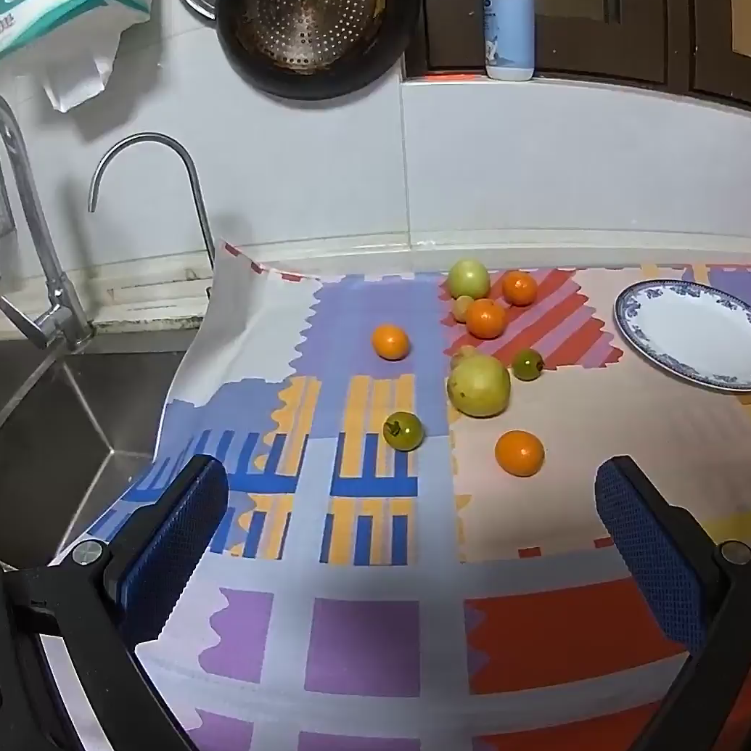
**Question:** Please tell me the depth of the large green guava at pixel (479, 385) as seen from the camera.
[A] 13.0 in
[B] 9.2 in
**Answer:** [A]

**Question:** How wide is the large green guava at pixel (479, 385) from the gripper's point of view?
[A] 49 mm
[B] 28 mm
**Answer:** [A]

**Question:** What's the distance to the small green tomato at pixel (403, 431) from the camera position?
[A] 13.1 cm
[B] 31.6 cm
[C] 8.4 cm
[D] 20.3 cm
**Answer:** [B]

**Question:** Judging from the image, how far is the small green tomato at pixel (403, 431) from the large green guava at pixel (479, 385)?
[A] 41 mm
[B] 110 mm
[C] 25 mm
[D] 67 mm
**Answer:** [D]

